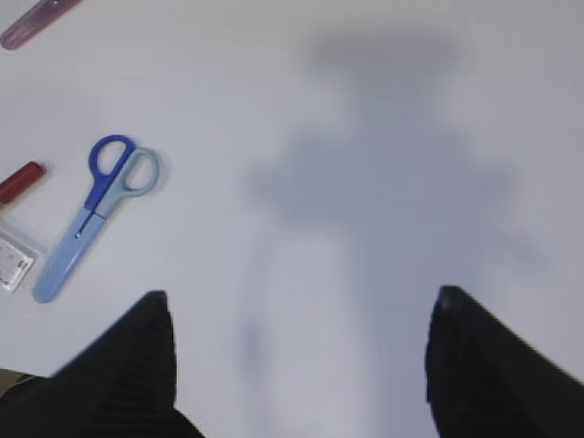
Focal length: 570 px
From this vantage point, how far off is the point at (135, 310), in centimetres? 10.9
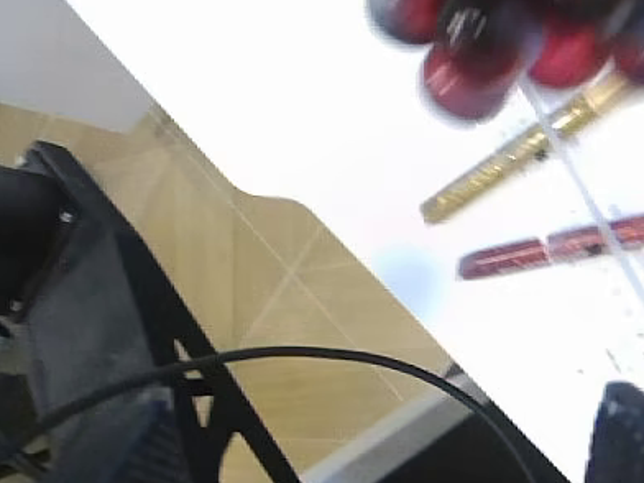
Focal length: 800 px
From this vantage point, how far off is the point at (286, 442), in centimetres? 145.0
